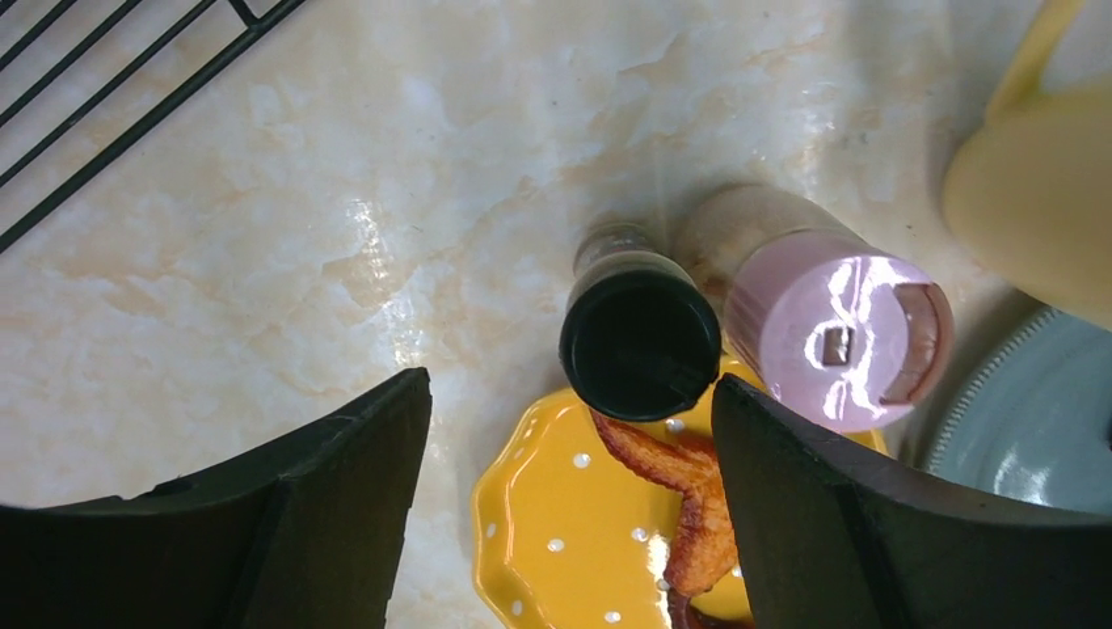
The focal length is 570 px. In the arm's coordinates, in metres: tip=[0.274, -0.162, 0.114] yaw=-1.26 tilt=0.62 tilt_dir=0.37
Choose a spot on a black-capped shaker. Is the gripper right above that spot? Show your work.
Black-capped shaker: pixel (639, 334)
Spot straight below the gripper: (565, 388)
Offset right in the picture ≈ 0.019 m
Offset up in the picture ≈ 0.016 m
Picture right, in the arm's axes = (cos(yaw), sin(yaw)) = (cos(-1.26), sin(-1.26)) = (0.306, -0.952)
Picture up, in the arm's axes = (-sin(yaw), cos(yaw)) = (0.952, 0.306)
Move = offset right × picture right + offset up × picture up = 0.019 × (0.306, -0.952) + 0.016 × (0.952, 0.306) = (0.021, -0.013) m
Target = tip + move = (0.274, -0.162) + (0.021, -0.013) = (0.295, -0.175) m
Distance to move = √(0.021² + (-0.013)²) = 0.025 m
Lined up (within 0.02 m)? 0.025 ≥ 0.02, so no
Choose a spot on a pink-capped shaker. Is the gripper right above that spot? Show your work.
Pink-capped shaker: pixel (839, 341)
Spot straight below the gripper: (565, 388)
Offset right in the picture ≈ 0.066 m
Offset up in the picture ≈ 0.016 m
Picture right, in the arm's axes = (cos(yaw), sin(yaw)) = (cos(-1.26), sin(-1.26)) = (0.306, -0.952)
Picture up, in the arm's axes = (-sin(yaw), cos(yaw)) = (0.952, 0.306)
Move = offset right × picture right + offset up × picture up = 0.066 × (0.306, -0.952) + 0.016 × (0.952, 0.306) = (0.035, -0.058) m
Target = tip + move = (0.274, -0.162) + (0.035, -0.058) = (0.309, -0.220) m
Distance to move = √(0.035² + (-0.058)²) = 0.068 m
Lined up (within 0.02 m)? 0.068 ≥ 0.02, so no
